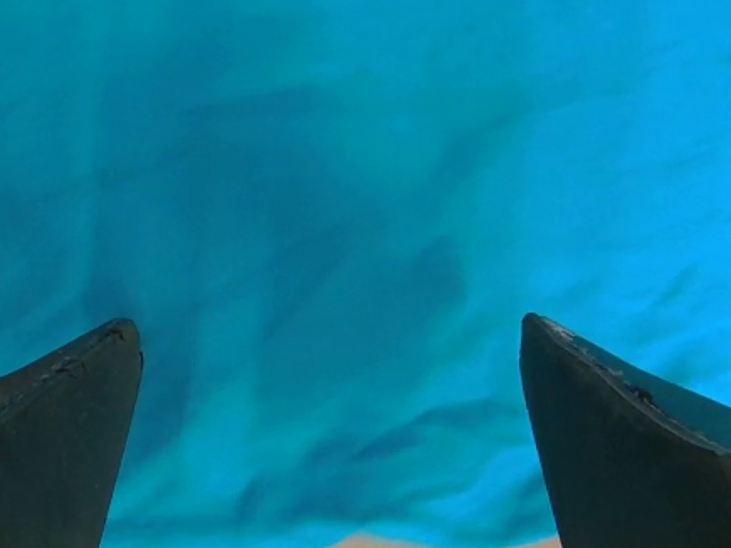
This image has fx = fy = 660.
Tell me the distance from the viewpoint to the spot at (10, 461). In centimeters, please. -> 8.8
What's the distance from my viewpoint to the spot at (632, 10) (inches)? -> 6.6
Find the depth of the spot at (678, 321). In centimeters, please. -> 19.1
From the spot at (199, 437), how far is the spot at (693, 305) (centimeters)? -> 14.1
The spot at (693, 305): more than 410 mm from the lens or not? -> No.
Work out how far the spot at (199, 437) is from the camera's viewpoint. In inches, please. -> 6.2
